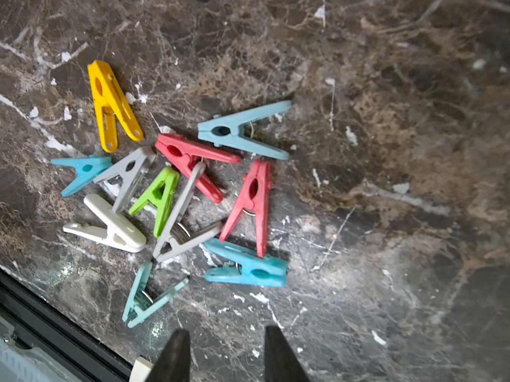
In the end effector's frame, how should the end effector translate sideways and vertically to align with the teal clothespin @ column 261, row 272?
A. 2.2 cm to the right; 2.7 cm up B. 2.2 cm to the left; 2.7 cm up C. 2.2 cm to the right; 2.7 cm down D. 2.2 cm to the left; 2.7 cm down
C
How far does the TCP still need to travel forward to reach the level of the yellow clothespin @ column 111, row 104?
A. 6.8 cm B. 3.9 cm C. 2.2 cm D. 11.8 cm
D
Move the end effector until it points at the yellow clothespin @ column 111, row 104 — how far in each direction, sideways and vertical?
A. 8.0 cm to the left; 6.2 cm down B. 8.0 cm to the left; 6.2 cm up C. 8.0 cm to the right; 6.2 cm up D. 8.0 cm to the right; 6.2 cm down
B
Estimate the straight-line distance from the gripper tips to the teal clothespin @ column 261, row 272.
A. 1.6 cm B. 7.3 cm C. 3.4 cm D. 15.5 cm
B
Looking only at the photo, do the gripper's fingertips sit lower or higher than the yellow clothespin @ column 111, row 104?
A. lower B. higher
A
